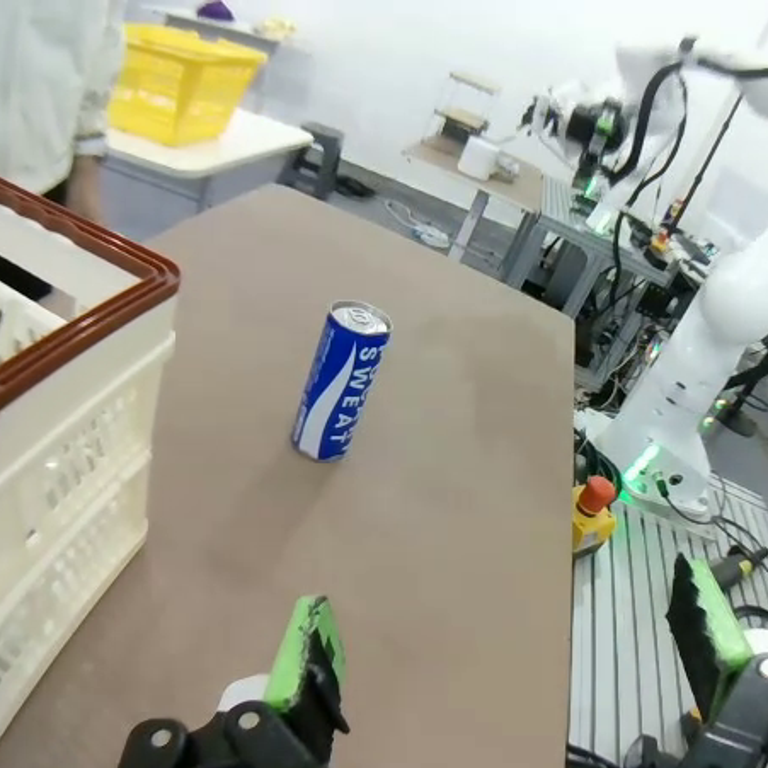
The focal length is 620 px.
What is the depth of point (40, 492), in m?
0.223
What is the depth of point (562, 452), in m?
0.703
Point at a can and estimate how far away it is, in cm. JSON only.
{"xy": [339, 382], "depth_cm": 48.3}
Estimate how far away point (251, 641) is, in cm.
36.2
